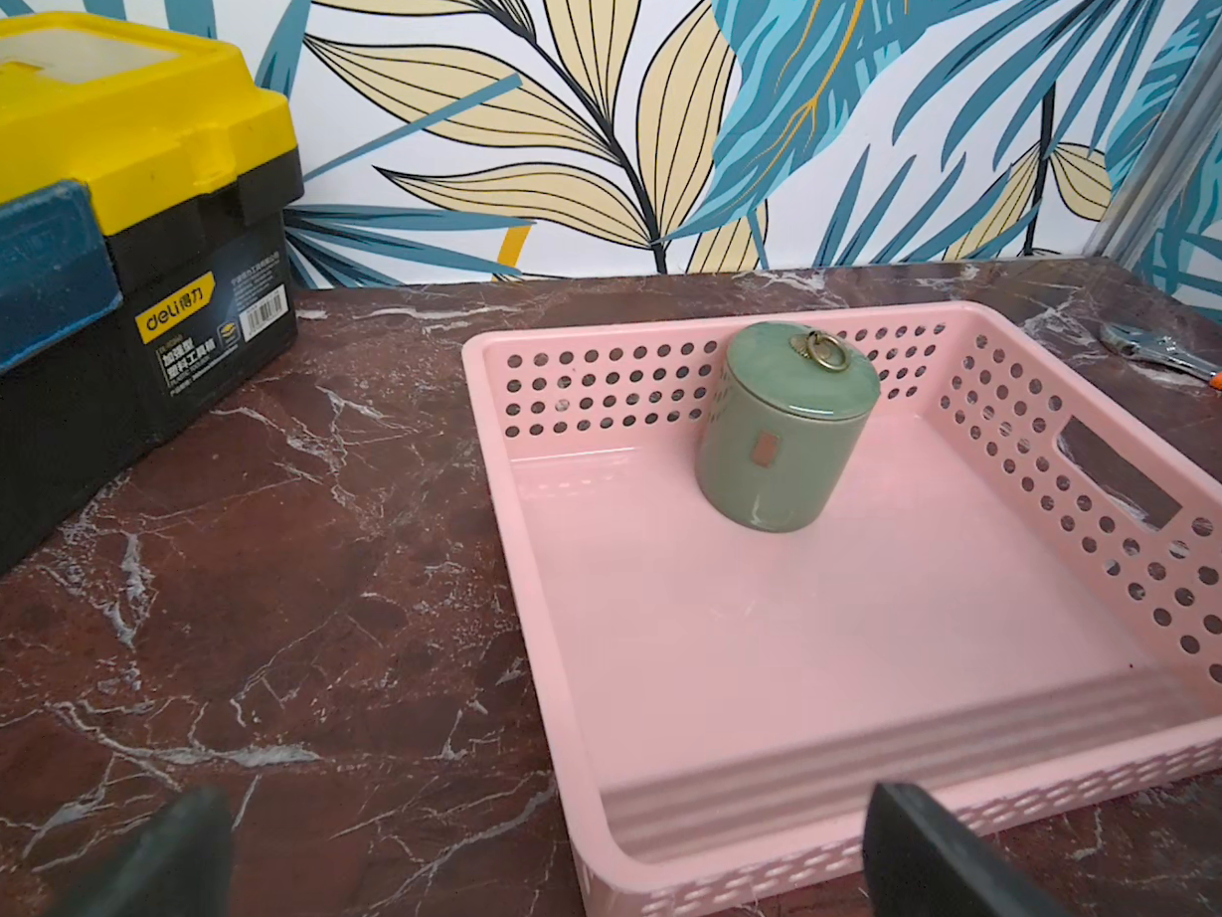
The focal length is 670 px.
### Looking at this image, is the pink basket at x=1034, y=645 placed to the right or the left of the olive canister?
Right.

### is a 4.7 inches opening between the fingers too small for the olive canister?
Nope.

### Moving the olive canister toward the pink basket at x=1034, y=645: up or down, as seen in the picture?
Down.

